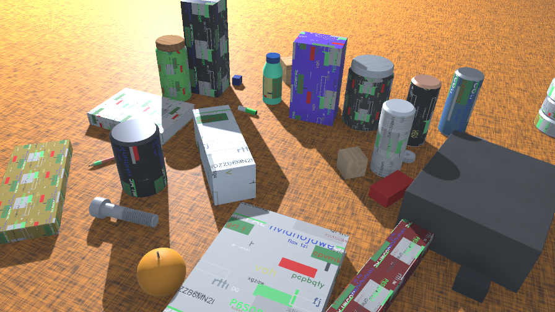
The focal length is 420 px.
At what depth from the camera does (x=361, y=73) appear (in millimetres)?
786

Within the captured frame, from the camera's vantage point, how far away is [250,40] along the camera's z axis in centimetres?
123.4

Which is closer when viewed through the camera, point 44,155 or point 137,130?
point 137,130

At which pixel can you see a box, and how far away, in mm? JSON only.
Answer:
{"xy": [34, 190], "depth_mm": 648}

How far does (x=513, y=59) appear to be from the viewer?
1.182 metres

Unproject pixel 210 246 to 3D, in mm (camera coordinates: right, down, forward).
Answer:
(-89, 121, 557)

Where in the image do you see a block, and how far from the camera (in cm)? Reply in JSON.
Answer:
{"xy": [390, 188], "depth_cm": 67.9}

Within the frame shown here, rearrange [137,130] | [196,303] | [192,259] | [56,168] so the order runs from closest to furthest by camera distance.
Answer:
[196,303]
[192,259]
[137,130]
[56,168]

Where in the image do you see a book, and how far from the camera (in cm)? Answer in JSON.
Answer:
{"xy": [142, 108], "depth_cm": 85.4}

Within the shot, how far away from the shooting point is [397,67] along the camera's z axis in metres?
1.111

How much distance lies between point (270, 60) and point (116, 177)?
39.1cm

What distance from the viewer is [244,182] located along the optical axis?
0.659m

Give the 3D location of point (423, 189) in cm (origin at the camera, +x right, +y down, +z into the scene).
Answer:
(20.7, 4.7, 58.9)

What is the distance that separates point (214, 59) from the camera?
2.933ft

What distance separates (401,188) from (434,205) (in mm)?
115

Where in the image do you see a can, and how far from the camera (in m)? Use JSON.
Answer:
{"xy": [423, 105], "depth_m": 0.756}

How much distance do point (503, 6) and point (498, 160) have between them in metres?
1.214

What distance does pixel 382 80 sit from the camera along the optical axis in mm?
785

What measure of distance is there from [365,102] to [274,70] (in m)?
0.209

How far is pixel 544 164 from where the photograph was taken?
0.645 meters

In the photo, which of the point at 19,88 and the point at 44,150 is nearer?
the point at 44,150
